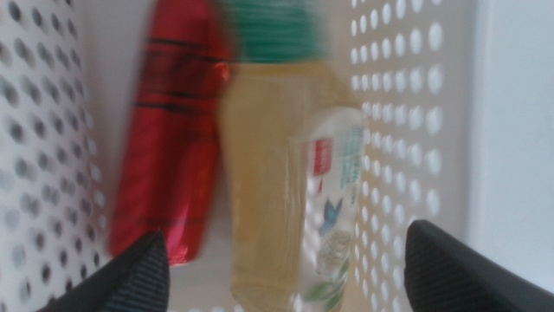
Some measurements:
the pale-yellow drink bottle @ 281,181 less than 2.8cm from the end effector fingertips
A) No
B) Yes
A
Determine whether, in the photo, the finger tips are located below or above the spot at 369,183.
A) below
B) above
A
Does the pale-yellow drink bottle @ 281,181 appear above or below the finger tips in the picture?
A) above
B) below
A
